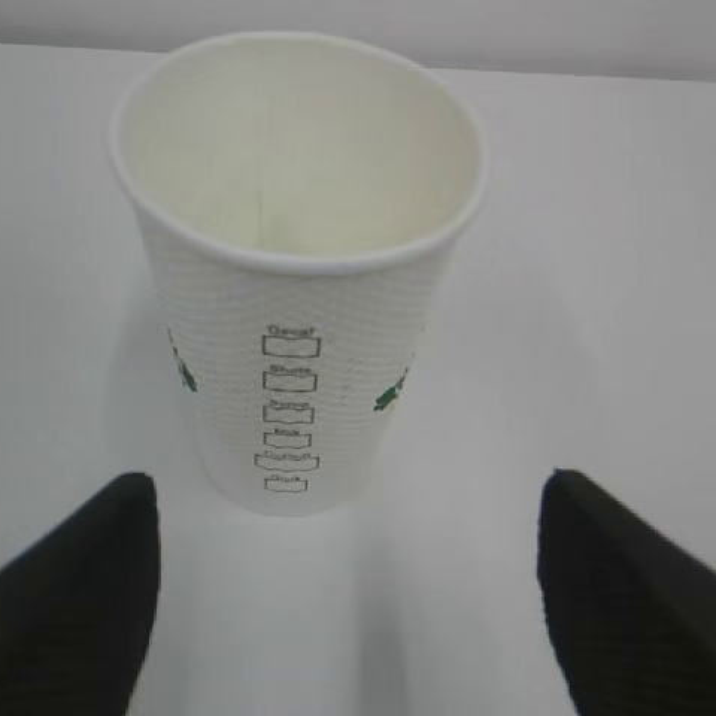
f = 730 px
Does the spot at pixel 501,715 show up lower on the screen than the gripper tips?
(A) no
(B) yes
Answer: (B) yes
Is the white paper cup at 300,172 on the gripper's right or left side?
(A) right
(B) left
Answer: (B) left
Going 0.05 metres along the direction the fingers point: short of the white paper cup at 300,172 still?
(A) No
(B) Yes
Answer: (B) Yes
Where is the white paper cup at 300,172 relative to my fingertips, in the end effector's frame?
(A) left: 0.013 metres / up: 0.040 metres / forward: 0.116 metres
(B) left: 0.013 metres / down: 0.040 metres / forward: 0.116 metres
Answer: (A) left: 0.013 metres / up: 0.040 metres / forward: 0.116 metres
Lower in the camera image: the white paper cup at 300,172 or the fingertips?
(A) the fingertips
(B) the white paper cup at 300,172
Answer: (A) the fingertips
